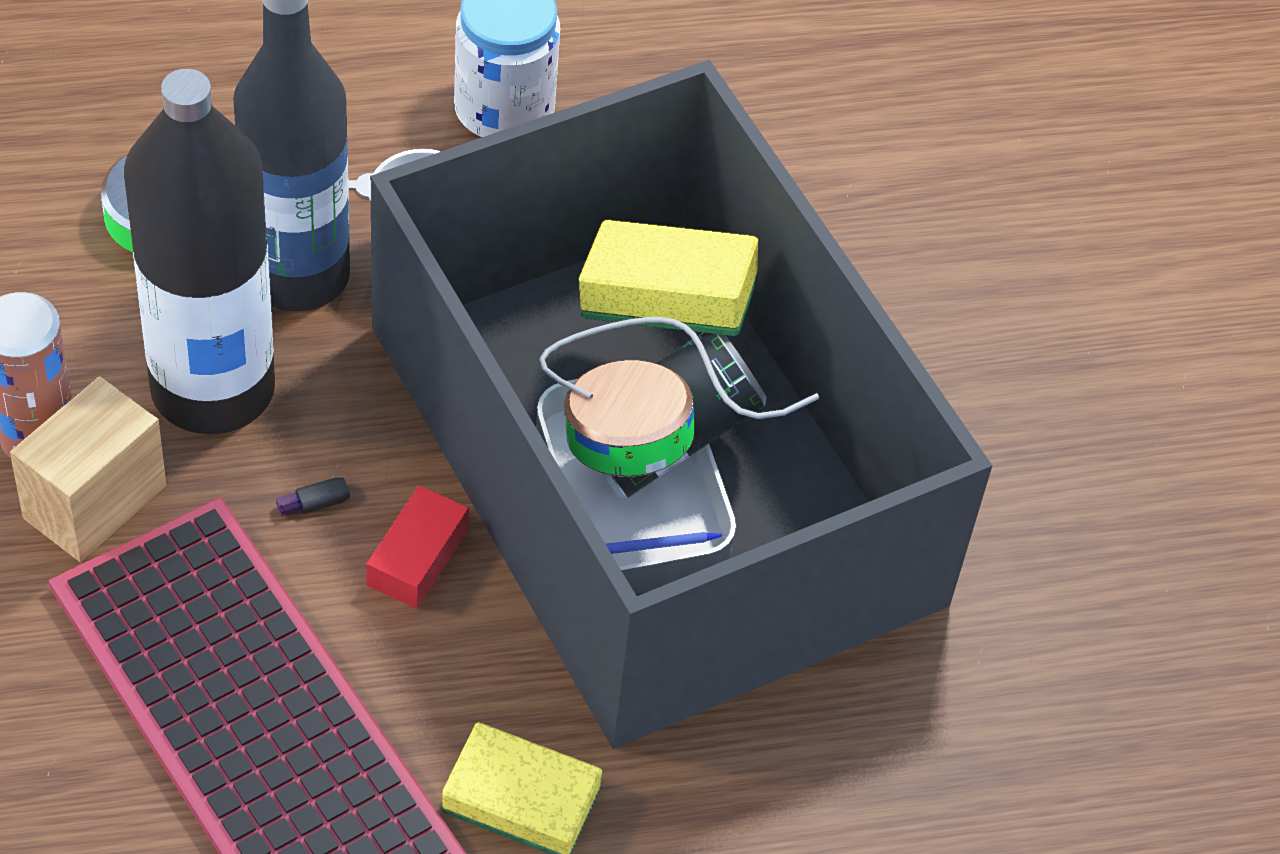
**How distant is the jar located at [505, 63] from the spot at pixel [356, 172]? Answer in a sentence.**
The distance separating the spot at pixel [356, 172] and the jar located at [505, 63] is roughly 0.15 meters.

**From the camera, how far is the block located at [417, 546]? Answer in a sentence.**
From the lens, the block located at [417, 546] is about 1.90 meters away.

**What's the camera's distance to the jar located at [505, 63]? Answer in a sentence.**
The range from the camera to the jar located at [505, 63] is 2.07 meters.

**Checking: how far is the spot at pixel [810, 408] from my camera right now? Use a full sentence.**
The distance between the camera and the spot at pixel [810, 408] comes out to 2.01 meters.

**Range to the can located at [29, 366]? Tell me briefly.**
The can located at [29, 366] sits 1.85 meters from the camera.

